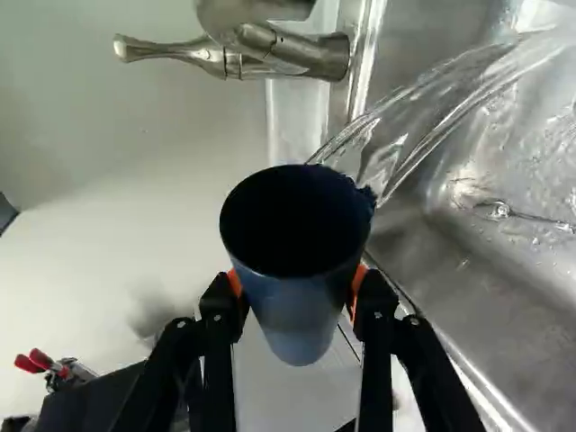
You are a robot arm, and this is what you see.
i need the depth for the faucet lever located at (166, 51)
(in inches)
8.7 in
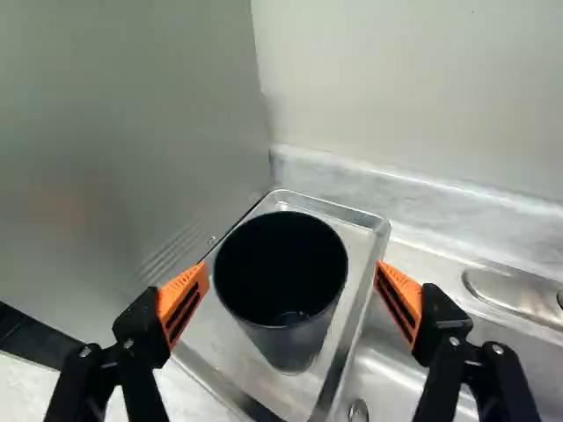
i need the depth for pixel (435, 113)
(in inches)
11.1 in
